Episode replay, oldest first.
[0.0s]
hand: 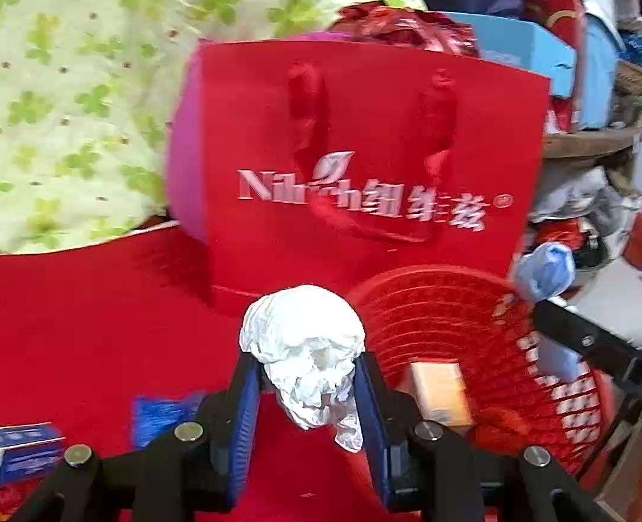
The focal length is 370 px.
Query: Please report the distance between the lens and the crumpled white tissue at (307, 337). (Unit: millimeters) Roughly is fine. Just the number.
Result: 111
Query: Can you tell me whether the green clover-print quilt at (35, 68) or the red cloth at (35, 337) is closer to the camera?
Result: red cloth
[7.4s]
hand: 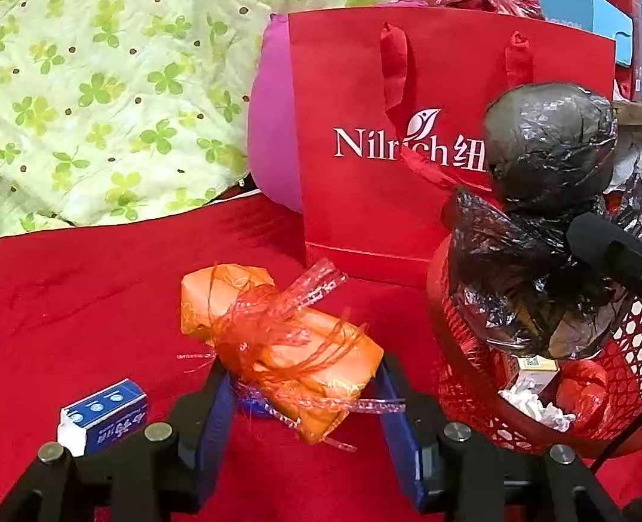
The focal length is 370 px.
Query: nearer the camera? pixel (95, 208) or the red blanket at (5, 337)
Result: red blanket at (5, 337)
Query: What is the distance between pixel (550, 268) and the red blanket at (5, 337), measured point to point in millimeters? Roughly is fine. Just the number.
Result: 711
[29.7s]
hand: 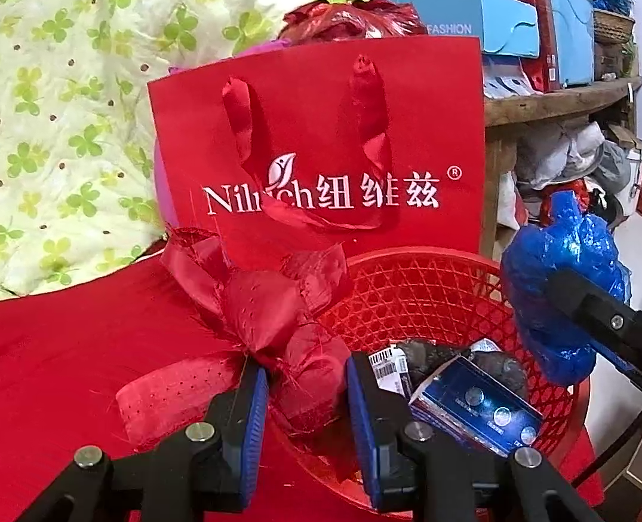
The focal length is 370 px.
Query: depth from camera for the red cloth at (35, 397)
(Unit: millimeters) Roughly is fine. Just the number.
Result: 413
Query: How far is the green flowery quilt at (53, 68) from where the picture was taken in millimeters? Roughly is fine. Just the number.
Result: 696
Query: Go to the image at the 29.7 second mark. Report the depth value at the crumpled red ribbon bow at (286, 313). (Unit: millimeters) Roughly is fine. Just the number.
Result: 107
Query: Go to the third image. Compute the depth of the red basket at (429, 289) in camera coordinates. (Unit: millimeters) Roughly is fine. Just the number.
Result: 343
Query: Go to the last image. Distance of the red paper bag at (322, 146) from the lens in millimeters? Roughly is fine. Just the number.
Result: 345
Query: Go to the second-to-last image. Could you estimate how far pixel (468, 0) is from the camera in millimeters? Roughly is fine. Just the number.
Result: 342
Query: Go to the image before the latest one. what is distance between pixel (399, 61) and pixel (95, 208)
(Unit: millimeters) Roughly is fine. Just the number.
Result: 752
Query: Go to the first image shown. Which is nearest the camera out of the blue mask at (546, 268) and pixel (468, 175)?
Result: blue mask at (546, 268)
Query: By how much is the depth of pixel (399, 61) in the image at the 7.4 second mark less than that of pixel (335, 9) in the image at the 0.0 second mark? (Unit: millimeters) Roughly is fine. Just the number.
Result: 153
